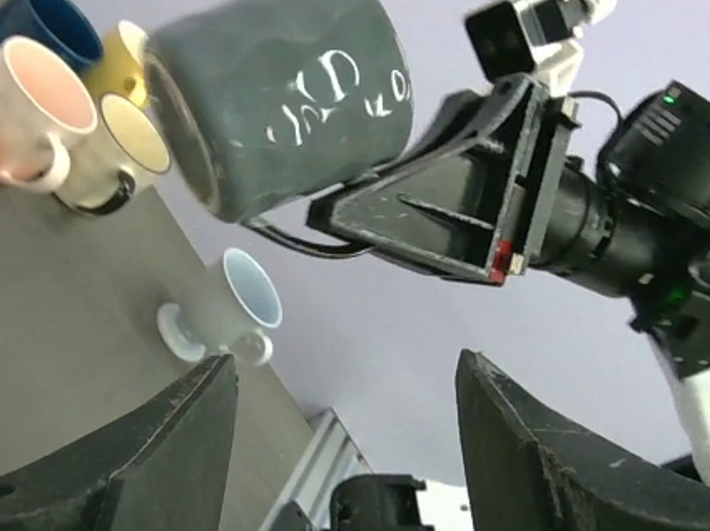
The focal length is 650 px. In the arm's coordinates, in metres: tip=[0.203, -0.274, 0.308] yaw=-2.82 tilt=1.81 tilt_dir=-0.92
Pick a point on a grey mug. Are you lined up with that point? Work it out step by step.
Grey mug: at (281, 91)
Going straight down, the gripper lands: below the picture
Offset right in the picture ≈ -0.046 m
Offset up in the picture ≈ 0.126 m
Picture right, in the arm's axes = (cos(yaw), sin(yaw)) = (cos(-2.82), sin(-2.82)) = (-0.949, -0.316)
Picture up, in the arm's axes = (-sin(yaw), cos(yaw)) = (0.316, -0.949)
Move = offset right × picture right + offset up × picture up = -0.046 × (-0.949, -0.316) + 0.126 × (0.316, -0.949) = (0.083, -0.105) m
New position = tip + move = (0.203, -0.274) + (0.083, -0.105) = (0.286, -0.379) m
Distance to move = √(0.083² + (-0.105)²) = 0.134 m
Lined up (within 0.02 m)? 0.134 ≥ 0.02, so no
